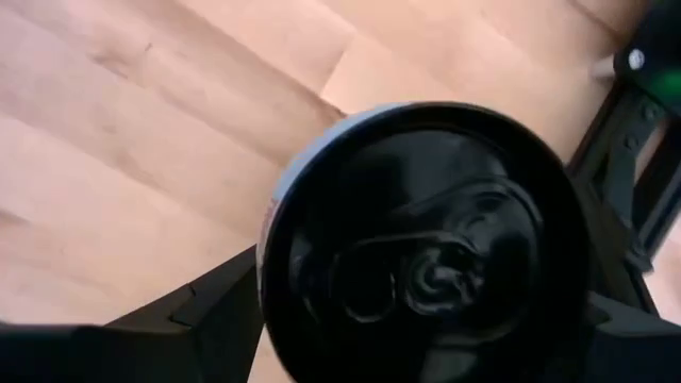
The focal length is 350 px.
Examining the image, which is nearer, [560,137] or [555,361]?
[555,361]

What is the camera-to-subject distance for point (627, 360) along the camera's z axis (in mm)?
52

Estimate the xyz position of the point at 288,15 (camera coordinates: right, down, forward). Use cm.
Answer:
(-2.9, -10.0, 19.3)

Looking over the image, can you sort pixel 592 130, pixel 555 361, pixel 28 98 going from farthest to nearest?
pixel 592 130 > pixel 28 98 > pixel 555 361

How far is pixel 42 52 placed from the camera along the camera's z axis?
177 millimetres

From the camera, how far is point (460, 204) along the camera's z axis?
0.084 metres

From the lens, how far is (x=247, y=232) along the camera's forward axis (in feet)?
0.661

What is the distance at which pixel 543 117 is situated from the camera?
221 millimetres

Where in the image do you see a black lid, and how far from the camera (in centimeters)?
[426,255], 8.3 centimeters

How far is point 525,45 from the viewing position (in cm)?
21.4

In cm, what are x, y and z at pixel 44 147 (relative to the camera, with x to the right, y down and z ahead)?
(-15.8, -2.5, 18.2)

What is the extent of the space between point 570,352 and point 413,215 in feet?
0.133

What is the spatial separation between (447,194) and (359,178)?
22mm

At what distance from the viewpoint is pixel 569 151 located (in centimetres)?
22.6

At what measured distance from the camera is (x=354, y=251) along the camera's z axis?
0.083m

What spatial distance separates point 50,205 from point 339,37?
185 millimetres

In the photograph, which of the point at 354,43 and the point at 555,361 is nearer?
the point at 555,361

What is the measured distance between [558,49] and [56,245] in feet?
1.050
